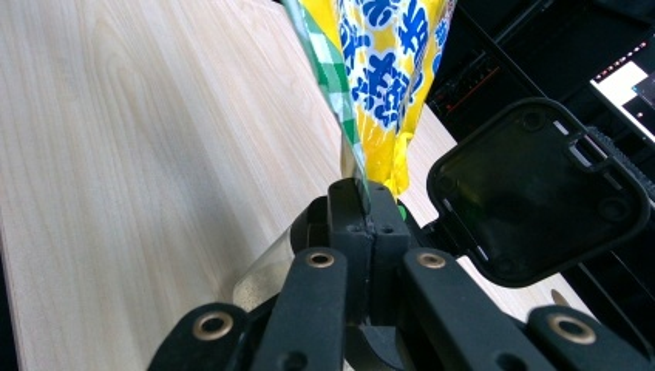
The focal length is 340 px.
the spot at (16, 238) distance to camera (centimeters):
14.1
estimated depth of the spot at (34, 348) (centimeters):
12.4
the spot at (56, 269) z distance from camera (centimeters):
14.2
the spot at (56, 269) ↔ the spot at (251, 102) distance (centimeters):
19.8
range the spot at (34, 348) to the spot at (615, 353) (centimeters):
17.3
spatial distance the spot at (16, 238) to the spot at (61, 285) (centimeters):
2.7
the spot at (615, 353) camera depth (centimeters):
5.0
lens-to-spot at (237, 263) distance (centimeters):
19.5
